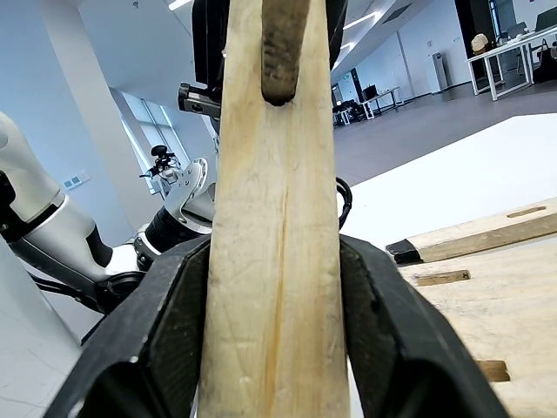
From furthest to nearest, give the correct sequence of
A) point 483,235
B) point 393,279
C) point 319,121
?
1. point 483,235
2. point 319,121
3. point 393,279

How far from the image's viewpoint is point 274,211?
82 millimetres

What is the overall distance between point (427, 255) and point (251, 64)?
0.821 ft

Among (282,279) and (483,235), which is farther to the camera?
(483,235)

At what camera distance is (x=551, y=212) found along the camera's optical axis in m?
0.226

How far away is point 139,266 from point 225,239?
0.290m

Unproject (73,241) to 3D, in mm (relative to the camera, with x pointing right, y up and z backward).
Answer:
(-219, -17, -288)

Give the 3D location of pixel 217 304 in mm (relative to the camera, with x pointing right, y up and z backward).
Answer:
(-17, -23, -76)

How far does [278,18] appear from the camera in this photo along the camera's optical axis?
2.58 inches

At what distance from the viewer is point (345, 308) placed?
7.5 cm

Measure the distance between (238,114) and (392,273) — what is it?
6.5 cm

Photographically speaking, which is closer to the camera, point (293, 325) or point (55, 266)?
point (293, 325)

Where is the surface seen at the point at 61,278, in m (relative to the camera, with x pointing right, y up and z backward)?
(-0.236, -0.058, -0.293)

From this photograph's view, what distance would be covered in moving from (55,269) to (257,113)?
316mm

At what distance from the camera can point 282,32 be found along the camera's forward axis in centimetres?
6.9

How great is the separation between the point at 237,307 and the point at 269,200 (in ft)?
0.111

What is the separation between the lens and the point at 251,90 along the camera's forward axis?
0.284 ft

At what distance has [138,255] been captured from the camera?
32.3 cm

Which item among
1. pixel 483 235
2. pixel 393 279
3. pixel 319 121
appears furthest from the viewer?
pixel 483 235

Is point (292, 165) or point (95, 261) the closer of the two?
point (292, 165)

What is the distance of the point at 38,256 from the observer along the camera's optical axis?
275mm

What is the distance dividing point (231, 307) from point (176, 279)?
0.020m

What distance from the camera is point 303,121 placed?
87 mm
